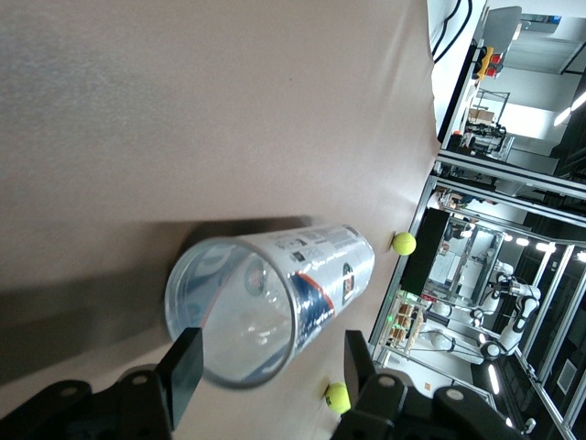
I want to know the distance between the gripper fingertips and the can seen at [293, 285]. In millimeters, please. 35
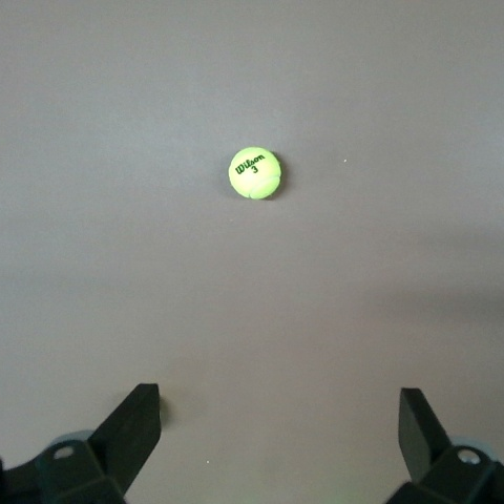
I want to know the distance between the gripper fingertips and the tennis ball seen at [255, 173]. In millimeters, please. 395
